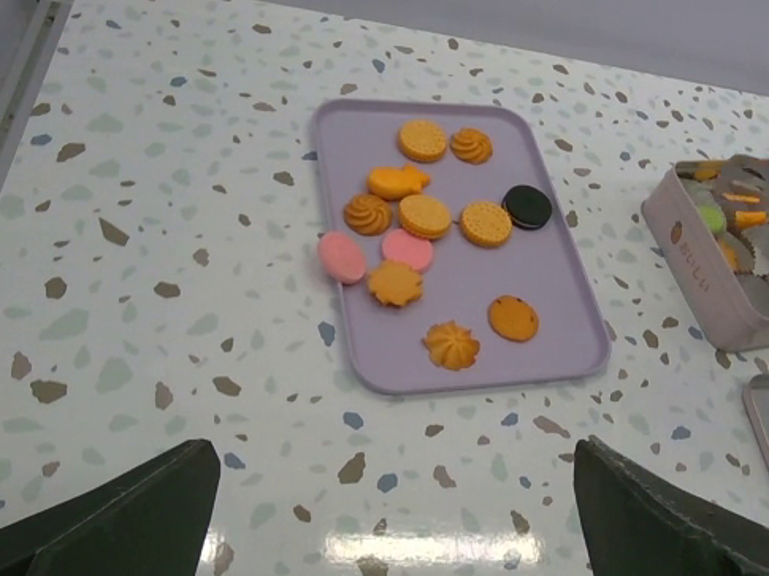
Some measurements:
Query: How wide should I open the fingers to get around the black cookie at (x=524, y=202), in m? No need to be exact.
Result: Close to 0.05 metres.
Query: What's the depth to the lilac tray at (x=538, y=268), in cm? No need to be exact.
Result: I'd estimate 55 centimetres.
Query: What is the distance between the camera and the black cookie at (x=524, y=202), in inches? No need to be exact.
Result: Estimated at 22 inches.
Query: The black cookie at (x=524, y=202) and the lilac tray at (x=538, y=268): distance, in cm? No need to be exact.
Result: Approximately 7 centimetres.
